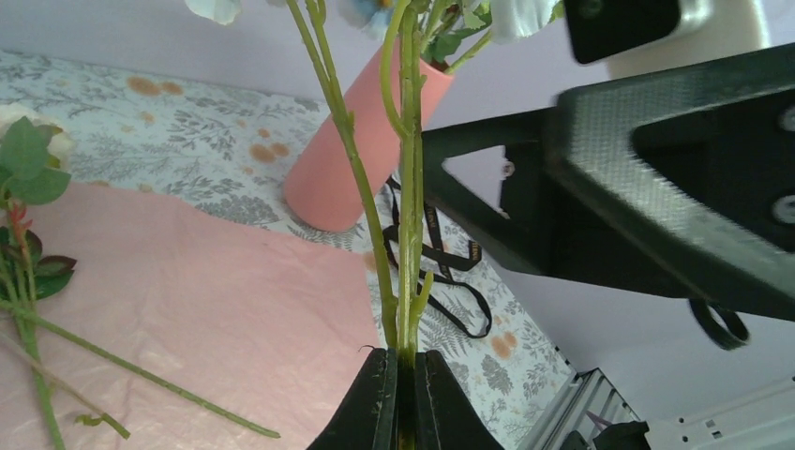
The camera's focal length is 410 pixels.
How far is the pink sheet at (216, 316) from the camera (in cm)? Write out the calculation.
True size ≈ 32.9 cm
Edge pixels: (45, 316), (372, 316)
Size in the image = 372 − 45 = 327 px
Distance from the camera = focal length × true size / size in the image = 410 × 32.9 / 327 = 41.3 cm
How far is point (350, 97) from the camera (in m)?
0.49
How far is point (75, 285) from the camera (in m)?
0.35
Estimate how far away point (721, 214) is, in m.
0.10
